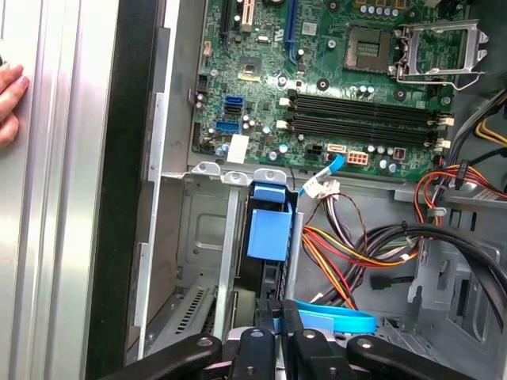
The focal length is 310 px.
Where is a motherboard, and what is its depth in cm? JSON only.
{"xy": [296, 75], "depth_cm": 30.3}
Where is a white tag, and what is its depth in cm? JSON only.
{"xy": [238, 146], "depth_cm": 24.9}
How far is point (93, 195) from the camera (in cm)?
33.3
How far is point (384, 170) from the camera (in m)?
0.304
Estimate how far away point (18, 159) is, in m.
0.332
